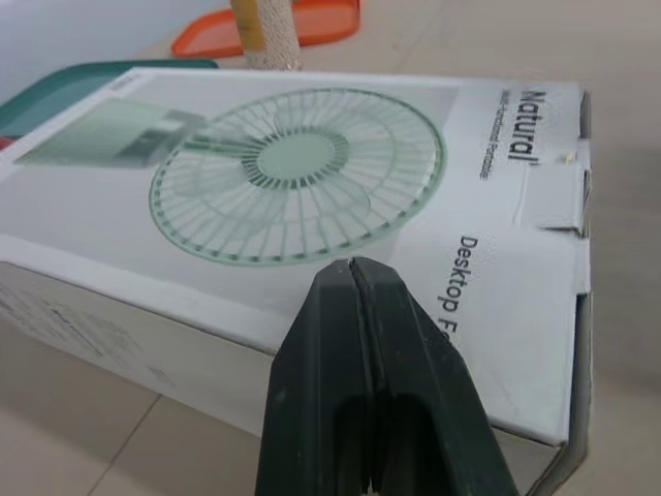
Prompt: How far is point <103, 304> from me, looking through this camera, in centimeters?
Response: 12.4cm.

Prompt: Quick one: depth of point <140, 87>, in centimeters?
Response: 23.1cm.

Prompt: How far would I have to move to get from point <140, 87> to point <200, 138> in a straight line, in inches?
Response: 3.5in.

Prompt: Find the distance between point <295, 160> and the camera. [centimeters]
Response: 15.3cm.

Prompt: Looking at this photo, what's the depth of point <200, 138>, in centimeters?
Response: 17.6cm.

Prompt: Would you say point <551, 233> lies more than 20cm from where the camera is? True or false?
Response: False.

